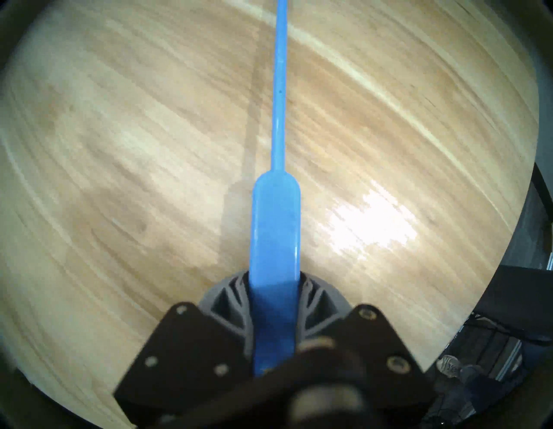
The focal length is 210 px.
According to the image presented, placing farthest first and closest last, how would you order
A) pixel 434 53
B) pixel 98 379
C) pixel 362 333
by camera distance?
pixel 434 53
pixel 98 379
pixel 362 333

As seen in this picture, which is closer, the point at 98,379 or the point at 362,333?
the point at 362,333

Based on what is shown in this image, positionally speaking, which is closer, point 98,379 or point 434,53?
point 98,379

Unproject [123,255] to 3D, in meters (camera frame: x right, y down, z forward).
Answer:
(-0.086, 0.024, 0.110)

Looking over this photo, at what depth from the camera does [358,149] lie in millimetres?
123

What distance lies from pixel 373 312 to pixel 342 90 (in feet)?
0.409

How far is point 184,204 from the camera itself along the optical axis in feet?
0.375

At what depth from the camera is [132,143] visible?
11.3 cm

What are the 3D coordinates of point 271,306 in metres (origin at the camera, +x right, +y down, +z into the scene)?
(-0.002, 0.043, 0.095)

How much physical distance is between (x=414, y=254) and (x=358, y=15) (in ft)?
0.575

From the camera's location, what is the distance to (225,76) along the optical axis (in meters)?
0.119

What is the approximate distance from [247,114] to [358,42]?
9.7cm

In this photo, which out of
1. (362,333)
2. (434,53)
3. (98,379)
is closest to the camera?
(362,333)

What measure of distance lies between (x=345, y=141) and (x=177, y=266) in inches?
4.77

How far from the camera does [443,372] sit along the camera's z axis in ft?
2.624

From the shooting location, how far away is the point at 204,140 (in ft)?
0.383

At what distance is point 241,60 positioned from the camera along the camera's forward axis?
0.121 metres

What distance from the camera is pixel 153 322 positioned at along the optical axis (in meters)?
0.110

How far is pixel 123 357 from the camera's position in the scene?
0.351 feet

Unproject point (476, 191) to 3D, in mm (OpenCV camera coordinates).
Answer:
(146, -16, 129)

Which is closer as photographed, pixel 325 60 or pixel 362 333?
pixel 362 333

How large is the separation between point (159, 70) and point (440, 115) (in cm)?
19.2

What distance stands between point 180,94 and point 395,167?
0.454 feet
